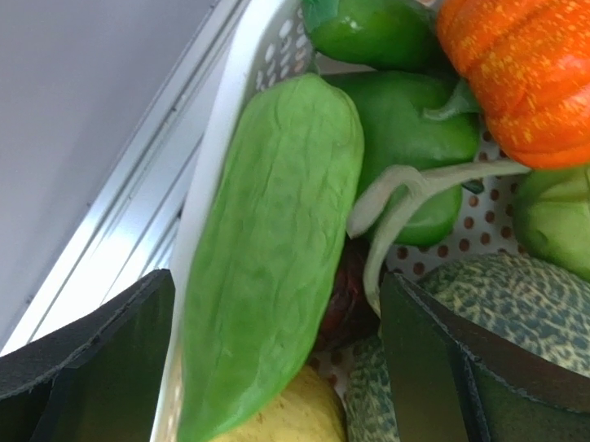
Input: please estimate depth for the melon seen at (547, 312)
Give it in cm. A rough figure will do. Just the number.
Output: 18
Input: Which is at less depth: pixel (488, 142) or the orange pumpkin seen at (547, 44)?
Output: orange pumpkin seen at (547, 44)
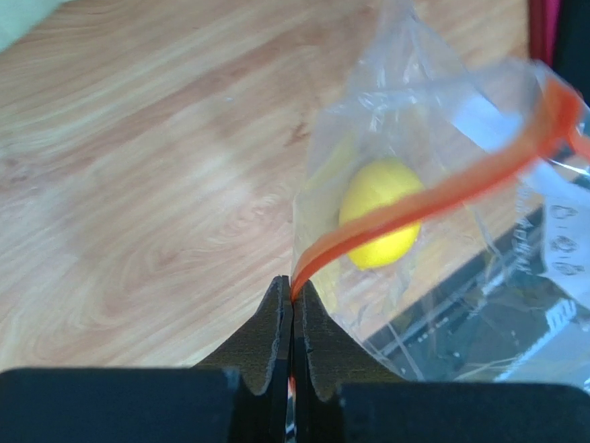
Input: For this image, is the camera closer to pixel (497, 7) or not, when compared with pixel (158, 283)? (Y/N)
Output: N
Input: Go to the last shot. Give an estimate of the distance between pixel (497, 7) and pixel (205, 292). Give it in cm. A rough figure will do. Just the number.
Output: 36
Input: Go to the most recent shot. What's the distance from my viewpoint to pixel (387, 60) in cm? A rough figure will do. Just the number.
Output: 36
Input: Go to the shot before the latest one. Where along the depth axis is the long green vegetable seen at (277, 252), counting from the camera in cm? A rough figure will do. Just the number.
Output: 17
